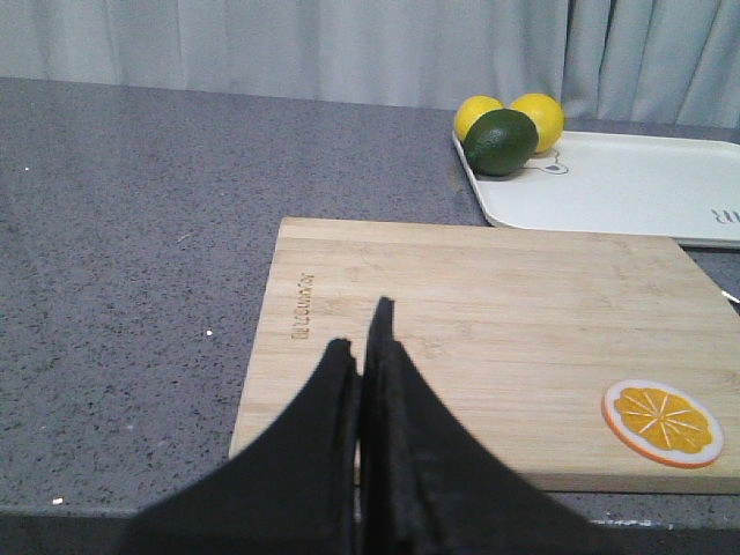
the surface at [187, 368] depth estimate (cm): 33.2
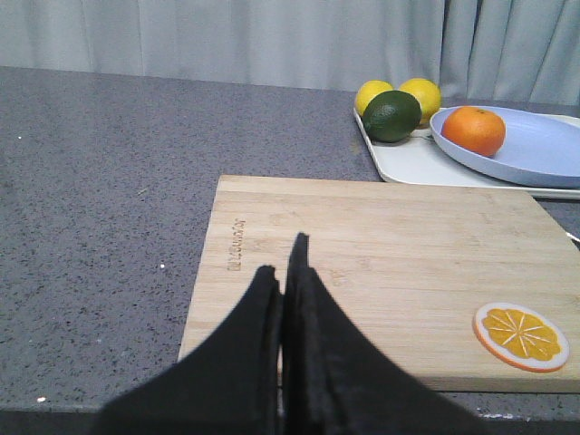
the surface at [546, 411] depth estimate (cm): 26.7
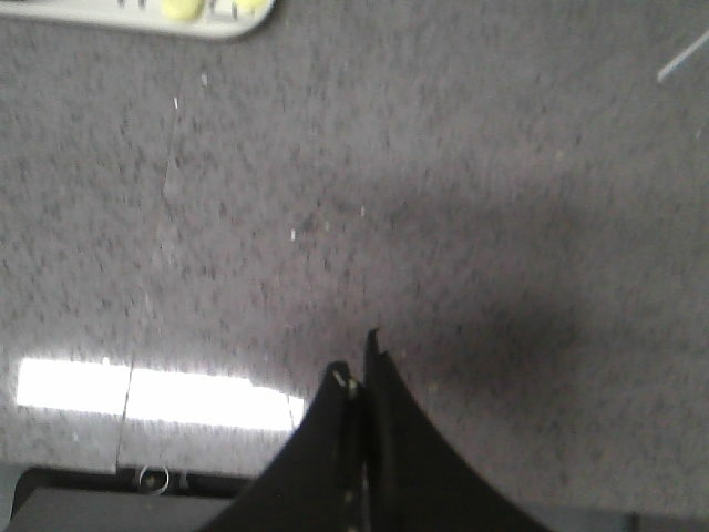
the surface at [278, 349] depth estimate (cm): 29.8
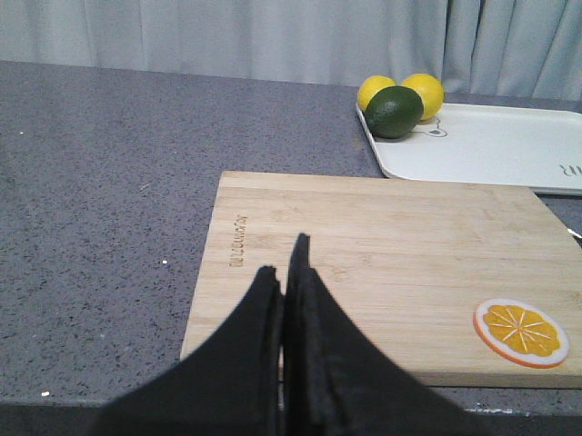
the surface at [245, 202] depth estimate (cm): 41.5
